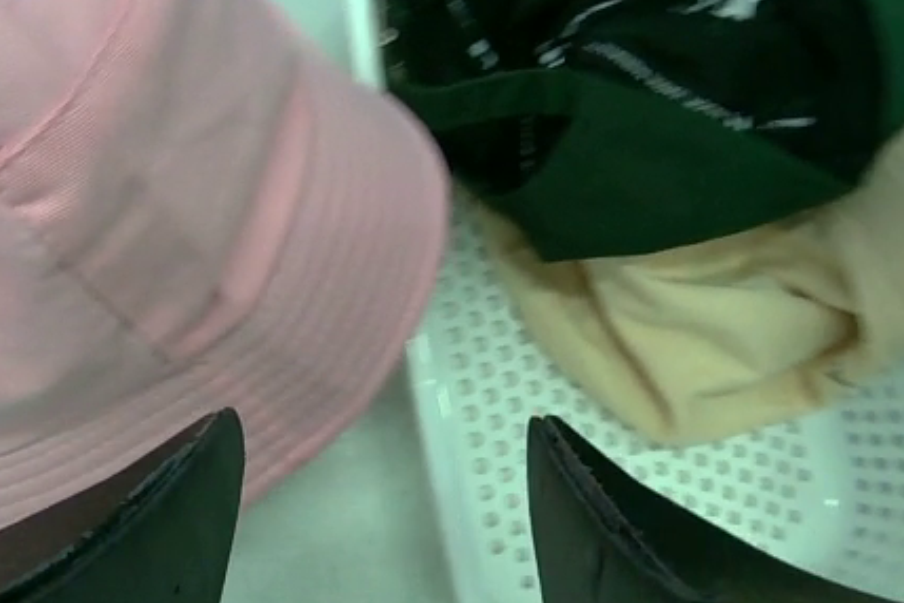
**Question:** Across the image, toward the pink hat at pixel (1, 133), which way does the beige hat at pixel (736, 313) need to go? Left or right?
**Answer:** Left.

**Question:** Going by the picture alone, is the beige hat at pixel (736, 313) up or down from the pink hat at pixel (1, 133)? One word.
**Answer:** Down.

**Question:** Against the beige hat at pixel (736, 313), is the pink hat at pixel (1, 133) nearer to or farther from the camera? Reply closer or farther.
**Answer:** Closer.

